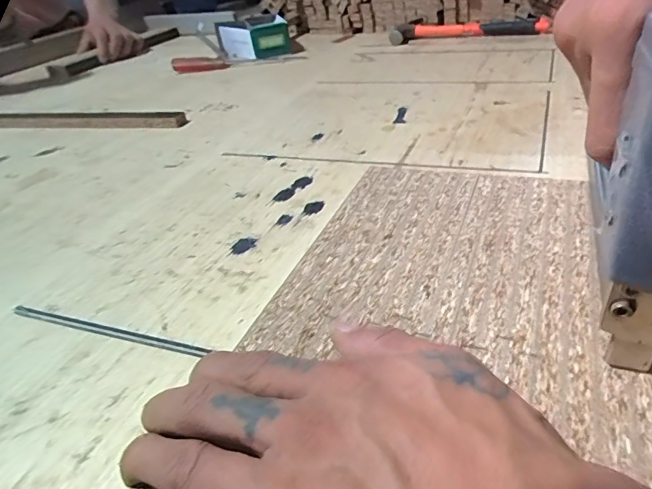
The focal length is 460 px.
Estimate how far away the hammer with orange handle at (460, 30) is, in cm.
78.1
